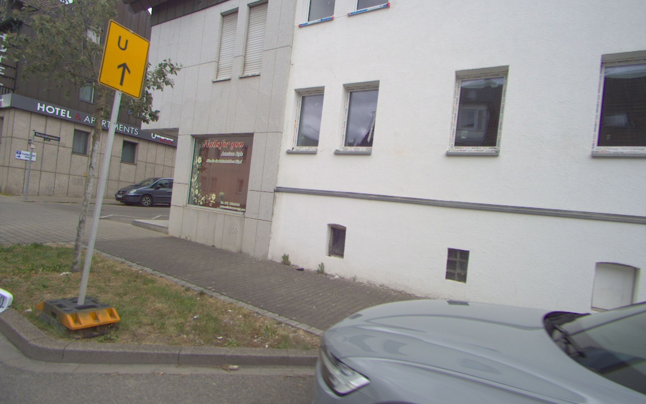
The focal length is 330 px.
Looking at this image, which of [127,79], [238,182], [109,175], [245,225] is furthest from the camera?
[109,175]

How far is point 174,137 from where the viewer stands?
1114 cm

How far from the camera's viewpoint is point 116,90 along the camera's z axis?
133 inches

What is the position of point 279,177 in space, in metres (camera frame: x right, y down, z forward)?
(-1.02, -0.72, 7.52)

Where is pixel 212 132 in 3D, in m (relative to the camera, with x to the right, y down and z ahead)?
(-2.92, -1.99, 8.69)

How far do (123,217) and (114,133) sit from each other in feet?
32.1

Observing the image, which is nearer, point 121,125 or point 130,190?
point 130,190

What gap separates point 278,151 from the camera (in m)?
7.45

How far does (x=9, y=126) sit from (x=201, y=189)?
48.0 feet

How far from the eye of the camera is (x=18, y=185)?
658 inches

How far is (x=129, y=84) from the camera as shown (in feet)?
11.4

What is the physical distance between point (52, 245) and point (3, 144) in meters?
15.1

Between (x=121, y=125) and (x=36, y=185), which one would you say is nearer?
(x=36, y=185)

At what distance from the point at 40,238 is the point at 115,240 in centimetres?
146

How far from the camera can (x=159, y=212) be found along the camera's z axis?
16.3m

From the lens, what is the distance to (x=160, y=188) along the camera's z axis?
748 inches

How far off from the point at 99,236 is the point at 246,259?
4180 mm

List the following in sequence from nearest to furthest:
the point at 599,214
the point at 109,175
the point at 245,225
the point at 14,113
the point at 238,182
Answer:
the point at 599,214 < the point at 245,225 < the point at 238,182 < the point at 14,113 < the point at 109,175

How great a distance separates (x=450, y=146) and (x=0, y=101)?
21897mm

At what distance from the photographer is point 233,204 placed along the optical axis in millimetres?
8521

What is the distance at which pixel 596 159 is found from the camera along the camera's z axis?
463 centimetres

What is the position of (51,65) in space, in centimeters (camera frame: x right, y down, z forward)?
(-357, -183, 434)

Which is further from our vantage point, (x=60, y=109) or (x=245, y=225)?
(x=60, y=109)
